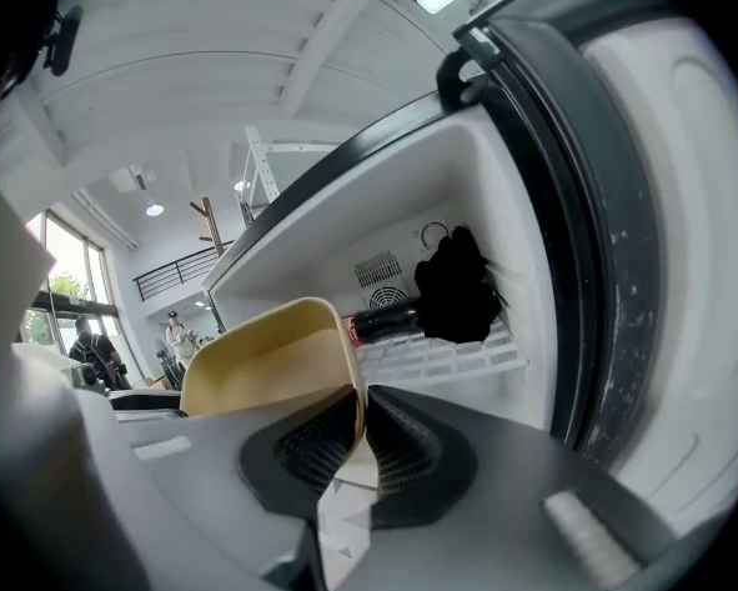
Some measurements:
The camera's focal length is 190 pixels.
lens-to-container at (269, 355) distance: 6.3 in
depth to the point at (361, 154): 4.3 in
which nearer the point at (503, 386) vs the point at (357, 171): The point at (357, 171)
more distant: the point at (417, 356) or the point at (386, 280): The point at (386, 280)
viewer distance to the point at (254, 253): 6.9 in
viewer distance to the point at (359, 374): 4.2 in
